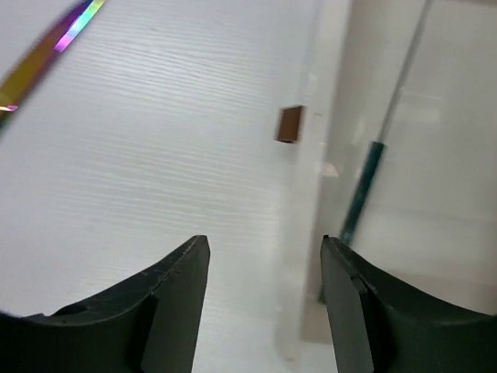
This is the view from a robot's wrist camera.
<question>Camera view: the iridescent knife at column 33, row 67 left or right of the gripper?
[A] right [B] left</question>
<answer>B</answer>
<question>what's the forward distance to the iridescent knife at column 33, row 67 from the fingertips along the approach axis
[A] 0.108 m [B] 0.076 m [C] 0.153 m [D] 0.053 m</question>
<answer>C</answer>
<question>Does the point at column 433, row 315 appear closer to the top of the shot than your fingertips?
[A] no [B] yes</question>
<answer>A</answer>
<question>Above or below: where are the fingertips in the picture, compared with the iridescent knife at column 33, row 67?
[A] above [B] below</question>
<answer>B</answer>
